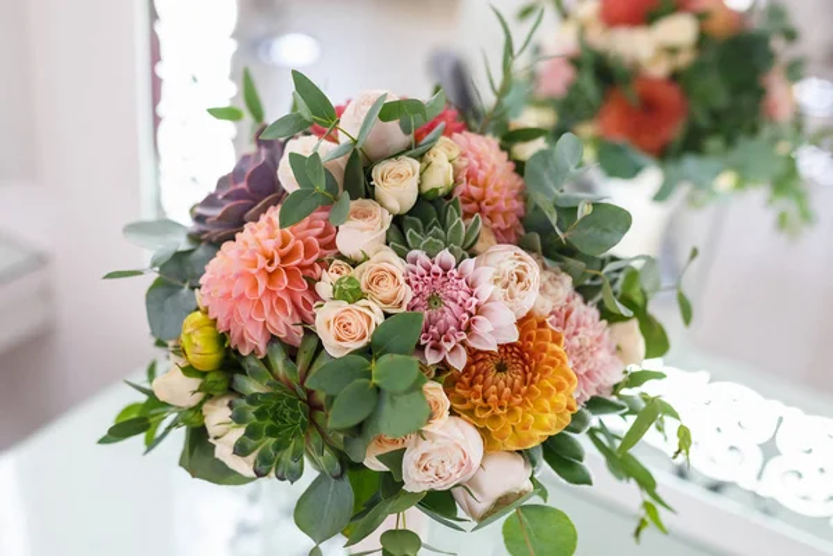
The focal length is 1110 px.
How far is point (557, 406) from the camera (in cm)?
66.5
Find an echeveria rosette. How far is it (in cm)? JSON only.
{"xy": [240, 195], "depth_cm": 74.1}
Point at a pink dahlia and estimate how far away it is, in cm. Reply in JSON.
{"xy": [268, 280], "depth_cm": 67.0}
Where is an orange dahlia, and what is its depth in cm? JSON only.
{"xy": [517, 389], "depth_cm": 66.8}
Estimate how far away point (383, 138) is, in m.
0.693
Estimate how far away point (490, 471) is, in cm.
66.9
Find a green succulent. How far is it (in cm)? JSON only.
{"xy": [283, 413], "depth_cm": 67.1}
